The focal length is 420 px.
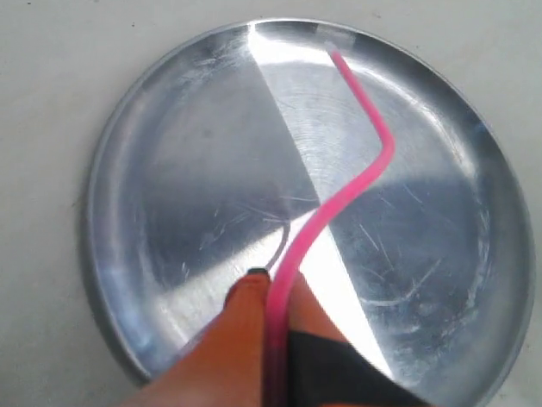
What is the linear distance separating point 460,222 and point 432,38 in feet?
0.471

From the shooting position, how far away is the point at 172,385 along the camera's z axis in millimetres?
65

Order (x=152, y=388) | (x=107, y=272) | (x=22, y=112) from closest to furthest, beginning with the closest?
1. (x=152, y=388)
2. (x=107, y=272)
3. (x=22, y=112)

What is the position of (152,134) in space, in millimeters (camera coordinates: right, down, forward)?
(-66, -38, 233)

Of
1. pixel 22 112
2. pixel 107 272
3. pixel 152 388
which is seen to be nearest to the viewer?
pixel 152 388

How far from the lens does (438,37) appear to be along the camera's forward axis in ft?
1.024

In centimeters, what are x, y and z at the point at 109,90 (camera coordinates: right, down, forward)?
(-9.5, -6.6, 24.8)

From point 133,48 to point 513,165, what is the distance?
0.258 metres

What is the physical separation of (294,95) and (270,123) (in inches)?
1.04

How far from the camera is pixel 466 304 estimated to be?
23.9 centimetres

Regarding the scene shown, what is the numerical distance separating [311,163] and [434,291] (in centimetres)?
9.9

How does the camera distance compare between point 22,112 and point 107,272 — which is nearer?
point 107,272

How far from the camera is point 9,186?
21.9 cm

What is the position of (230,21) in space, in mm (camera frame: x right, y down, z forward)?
(-27, -121, 278)

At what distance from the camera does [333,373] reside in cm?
7.0

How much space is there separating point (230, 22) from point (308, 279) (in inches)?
6.85

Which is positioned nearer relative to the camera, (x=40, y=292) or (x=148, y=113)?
(x=40, y=292)

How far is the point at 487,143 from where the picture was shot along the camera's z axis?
0.884 feet

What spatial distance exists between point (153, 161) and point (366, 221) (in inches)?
4.87

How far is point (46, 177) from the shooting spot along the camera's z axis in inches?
8.82

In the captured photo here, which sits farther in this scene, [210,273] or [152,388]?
[210,273]

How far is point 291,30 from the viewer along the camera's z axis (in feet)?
0.878

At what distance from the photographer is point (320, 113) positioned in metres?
0.262
